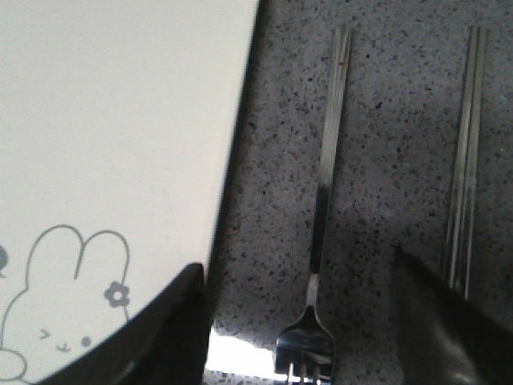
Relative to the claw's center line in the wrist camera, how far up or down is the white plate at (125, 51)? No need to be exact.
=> 2 inches up
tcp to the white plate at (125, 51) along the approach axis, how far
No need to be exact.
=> 5 inches
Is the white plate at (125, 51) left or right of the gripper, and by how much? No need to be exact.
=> 3 inches left
